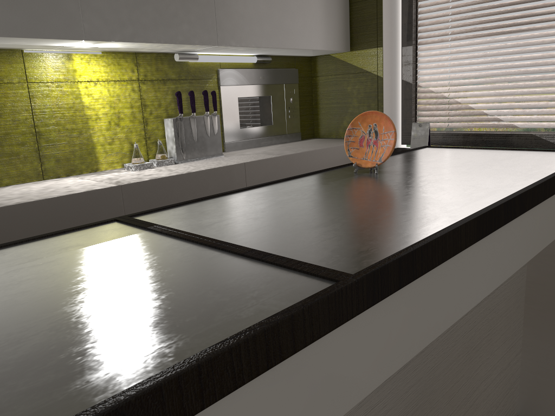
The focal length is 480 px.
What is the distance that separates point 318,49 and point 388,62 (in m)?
0.46

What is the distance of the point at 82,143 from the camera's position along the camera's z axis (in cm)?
220

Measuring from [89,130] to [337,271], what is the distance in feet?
6.06

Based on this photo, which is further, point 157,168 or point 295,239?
point 157,168

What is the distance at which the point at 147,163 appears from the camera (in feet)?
7.40

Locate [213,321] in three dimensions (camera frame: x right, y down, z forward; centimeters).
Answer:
(-7, 13, 56)

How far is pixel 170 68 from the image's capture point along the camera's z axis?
2476 mm

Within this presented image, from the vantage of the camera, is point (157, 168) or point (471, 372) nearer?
point (471, 372)

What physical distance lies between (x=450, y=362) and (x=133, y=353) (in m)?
1.21

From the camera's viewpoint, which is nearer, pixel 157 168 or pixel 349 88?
pixel 157 168

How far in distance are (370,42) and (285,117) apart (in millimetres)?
693

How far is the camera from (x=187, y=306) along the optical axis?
24.0 inches

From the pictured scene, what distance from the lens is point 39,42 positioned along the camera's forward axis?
1801 millimetres

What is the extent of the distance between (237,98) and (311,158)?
0.58 m

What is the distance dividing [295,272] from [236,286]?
0.31ft

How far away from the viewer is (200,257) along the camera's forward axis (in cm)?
80

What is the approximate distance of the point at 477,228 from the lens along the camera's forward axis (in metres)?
0.94

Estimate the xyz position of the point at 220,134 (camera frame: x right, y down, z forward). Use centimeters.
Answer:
(-30, -40, 257)

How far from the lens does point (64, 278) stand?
739 millimetres

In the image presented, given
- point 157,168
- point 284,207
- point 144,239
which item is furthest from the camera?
point 157,168

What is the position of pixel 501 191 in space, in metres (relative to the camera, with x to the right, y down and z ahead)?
(0.54, -0.04, 1.16)

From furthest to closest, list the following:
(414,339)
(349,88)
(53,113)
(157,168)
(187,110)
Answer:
1. (349,88)
2. (187,110)
3. (157,168)
4. (53,113)
5. (414,339)

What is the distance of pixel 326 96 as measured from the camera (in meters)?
3.22
